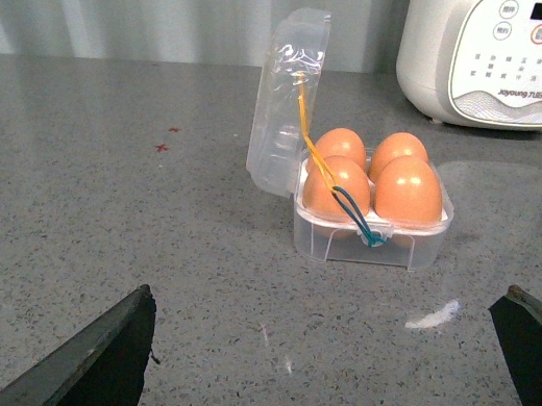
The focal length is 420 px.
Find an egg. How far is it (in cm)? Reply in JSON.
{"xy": [399, 144], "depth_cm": 28.6}
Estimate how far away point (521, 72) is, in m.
0.41
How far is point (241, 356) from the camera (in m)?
0.20
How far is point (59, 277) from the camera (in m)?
0.24
